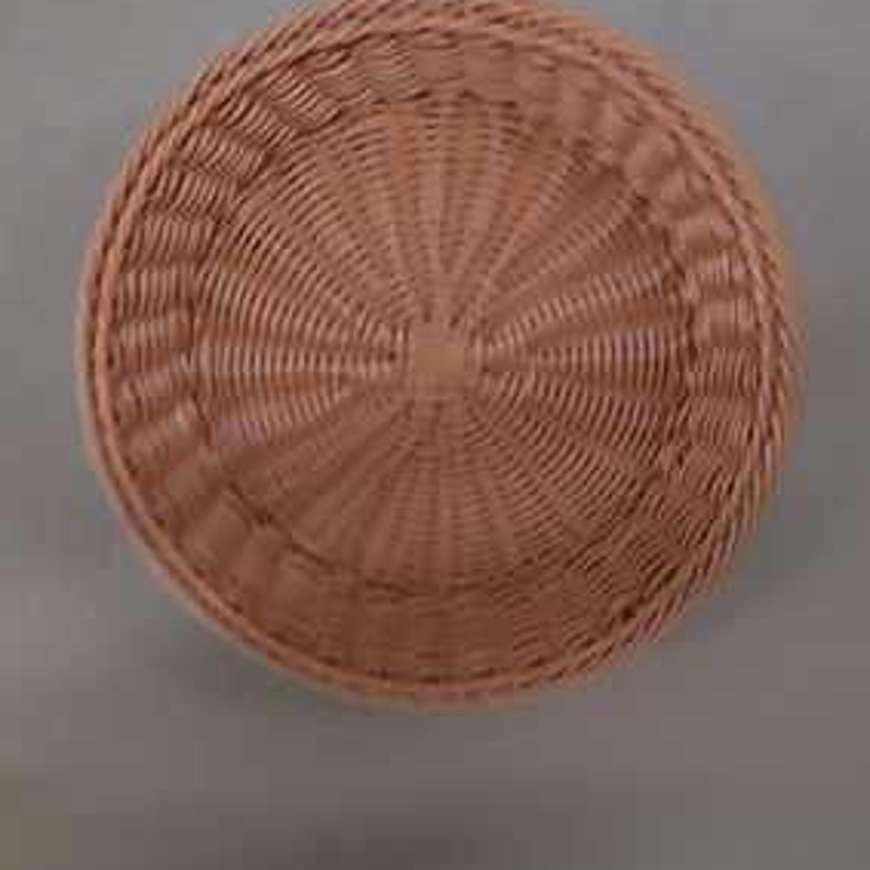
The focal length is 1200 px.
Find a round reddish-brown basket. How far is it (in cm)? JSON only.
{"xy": [441, 305], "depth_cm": 51.7}
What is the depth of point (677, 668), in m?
0.579
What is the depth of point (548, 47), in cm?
44.4
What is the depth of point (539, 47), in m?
0.446
